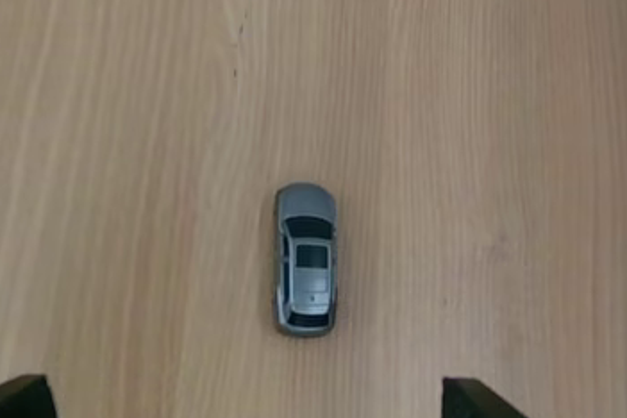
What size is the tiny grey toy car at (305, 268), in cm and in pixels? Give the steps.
Actual size ≈ 6.5 cm
Endpoints: (304, 335), (307, 185)
Apparent size = √((307 − 304)² + (335 − 185)²) = 150 px
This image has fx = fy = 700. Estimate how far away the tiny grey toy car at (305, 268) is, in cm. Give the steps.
Distance from the camera = focal length × actual size / apparent size = 700 × 6.5 / 150 = 30.3 cm
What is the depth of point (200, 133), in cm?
31.8
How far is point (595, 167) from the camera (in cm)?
35.5
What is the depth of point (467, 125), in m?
0.346
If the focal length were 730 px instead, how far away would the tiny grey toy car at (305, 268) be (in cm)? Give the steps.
Distance from the camera = focal length × actual size / apparent size = 730 × 6.5 / 150 = 31.6 cm
